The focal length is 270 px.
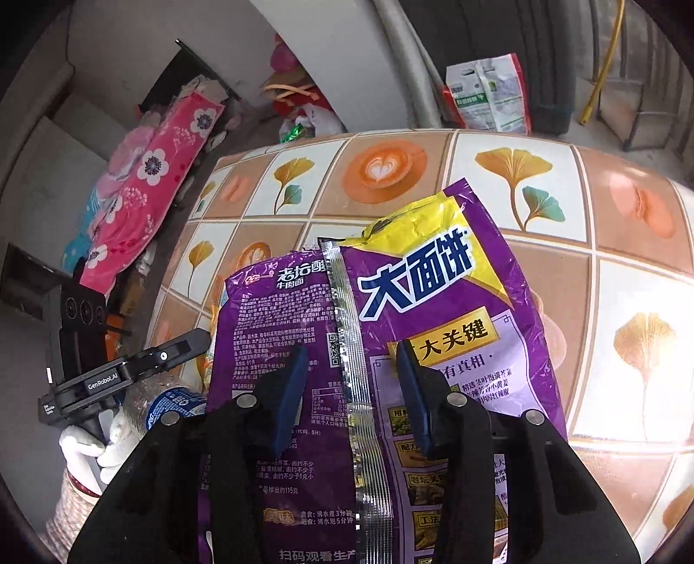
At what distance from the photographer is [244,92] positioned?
1.552 metres

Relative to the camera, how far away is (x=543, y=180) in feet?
0.411

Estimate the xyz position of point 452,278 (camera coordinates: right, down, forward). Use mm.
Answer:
(51, -4, 131)

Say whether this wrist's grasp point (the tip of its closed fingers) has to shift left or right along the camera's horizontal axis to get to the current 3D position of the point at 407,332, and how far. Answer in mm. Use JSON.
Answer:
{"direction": "right", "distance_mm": 26}

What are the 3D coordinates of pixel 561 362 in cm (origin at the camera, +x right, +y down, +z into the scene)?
(9.7, 3.5, 9.4)

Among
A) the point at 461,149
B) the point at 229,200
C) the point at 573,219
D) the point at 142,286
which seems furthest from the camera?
the point at 142,286

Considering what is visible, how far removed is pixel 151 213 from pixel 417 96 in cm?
177.9

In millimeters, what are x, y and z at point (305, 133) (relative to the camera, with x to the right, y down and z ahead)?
(-189, -605, 923)

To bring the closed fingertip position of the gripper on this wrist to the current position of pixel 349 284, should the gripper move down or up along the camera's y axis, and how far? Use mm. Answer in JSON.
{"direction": "up", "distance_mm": 38}

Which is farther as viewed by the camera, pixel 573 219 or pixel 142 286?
pixel 142 286

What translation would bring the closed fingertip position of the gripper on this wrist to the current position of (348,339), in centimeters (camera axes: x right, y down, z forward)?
(-0.3, -1.0, 0.3)

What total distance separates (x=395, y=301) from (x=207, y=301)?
17.9 centimetres

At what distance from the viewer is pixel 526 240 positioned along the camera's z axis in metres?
0.121

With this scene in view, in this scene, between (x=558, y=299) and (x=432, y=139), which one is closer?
(x=558, y=299)

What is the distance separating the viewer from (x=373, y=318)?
0.455ft

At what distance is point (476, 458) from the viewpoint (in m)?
0.052

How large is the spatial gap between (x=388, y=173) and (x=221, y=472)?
192mm

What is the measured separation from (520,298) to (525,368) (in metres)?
0.034

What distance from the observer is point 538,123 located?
0.562 metres

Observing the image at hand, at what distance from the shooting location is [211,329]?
0.203 metres

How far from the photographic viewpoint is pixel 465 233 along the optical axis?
0.444 feet

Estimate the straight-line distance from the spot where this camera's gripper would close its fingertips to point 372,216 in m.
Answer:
0.094

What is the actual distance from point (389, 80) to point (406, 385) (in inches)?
34.25

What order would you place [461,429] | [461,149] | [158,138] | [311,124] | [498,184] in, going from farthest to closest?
[158,138], [311,124], [461,149], [498,184], [461,429]

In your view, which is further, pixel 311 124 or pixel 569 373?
pixel 311 124

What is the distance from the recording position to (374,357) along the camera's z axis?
0.129m

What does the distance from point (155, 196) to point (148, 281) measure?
605 mm
